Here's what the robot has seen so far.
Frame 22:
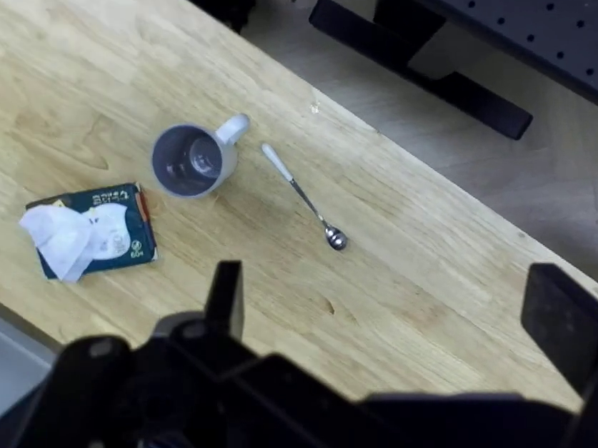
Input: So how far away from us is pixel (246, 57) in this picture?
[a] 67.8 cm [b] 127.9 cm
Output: a
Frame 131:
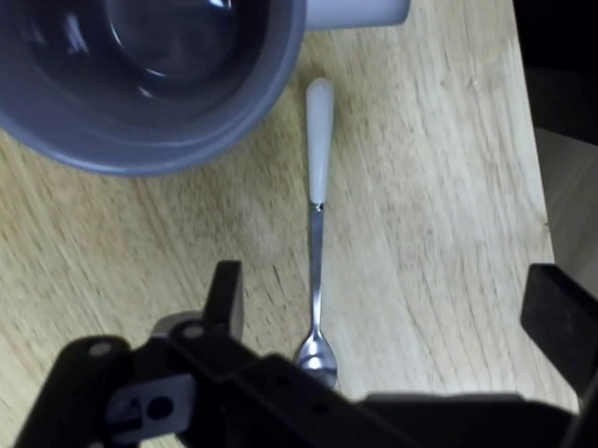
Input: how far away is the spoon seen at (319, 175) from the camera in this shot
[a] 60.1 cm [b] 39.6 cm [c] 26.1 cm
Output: c
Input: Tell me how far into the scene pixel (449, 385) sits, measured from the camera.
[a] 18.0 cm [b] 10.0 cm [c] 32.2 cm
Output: c
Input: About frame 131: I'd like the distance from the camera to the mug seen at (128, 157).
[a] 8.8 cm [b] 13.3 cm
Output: b
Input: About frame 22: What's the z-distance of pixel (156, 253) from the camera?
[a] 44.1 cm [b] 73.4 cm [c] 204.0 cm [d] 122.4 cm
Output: b
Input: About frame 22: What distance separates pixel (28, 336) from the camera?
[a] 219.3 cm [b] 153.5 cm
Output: b
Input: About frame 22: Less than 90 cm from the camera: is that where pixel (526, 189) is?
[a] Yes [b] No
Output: b
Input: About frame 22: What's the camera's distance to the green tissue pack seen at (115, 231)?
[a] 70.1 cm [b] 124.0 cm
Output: a
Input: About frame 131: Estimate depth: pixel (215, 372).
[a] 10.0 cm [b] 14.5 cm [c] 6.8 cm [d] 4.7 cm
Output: a
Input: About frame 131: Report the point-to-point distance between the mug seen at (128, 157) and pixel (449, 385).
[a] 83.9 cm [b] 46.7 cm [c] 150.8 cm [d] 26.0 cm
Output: d
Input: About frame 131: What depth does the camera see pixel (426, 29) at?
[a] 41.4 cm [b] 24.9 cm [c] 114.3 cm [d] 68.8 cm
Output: b
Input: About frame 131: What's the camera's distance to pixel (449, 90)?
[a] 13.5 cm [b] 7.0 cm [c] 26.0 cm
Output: c
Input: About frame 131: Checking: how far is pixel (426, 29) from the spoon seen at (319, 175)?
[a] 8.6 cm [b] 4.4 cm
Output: a
